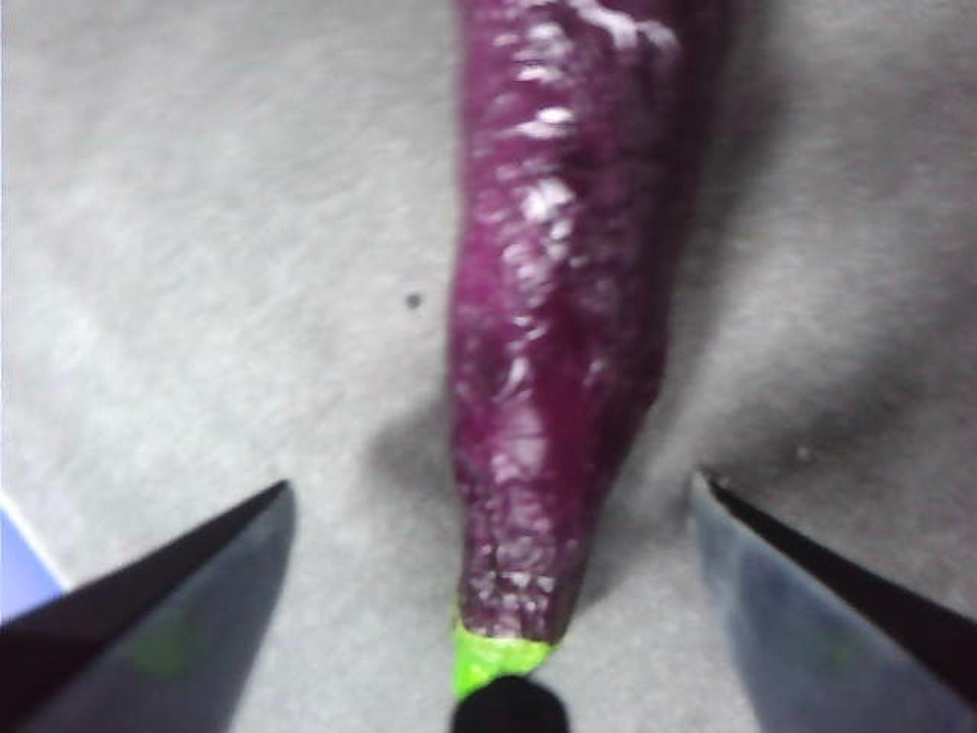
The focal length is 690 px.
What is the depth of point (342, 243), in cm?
13.8
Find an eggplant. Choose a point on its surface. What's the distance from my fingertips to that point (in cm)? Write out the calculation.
Where the fingertips would meet: at (506, 529), depth ≈ 12.3 cm
Eggplant: at (585, 92), depth ≈ 9.0 cm
Ahead = object depth - fingertip depth = 9.0 - 12.3 = -3.3 cm
Right of the fingertips ≈ 1.0 cm
Down from the fingertips ≈ -6.5 cm
Total distance = √(ahead² + right² + down²) = √((-3.3)² + 1.0² + (-6.5)²) = 7.4 cm
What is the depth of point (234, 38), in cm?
13.7
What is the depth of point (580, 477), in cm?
10.7
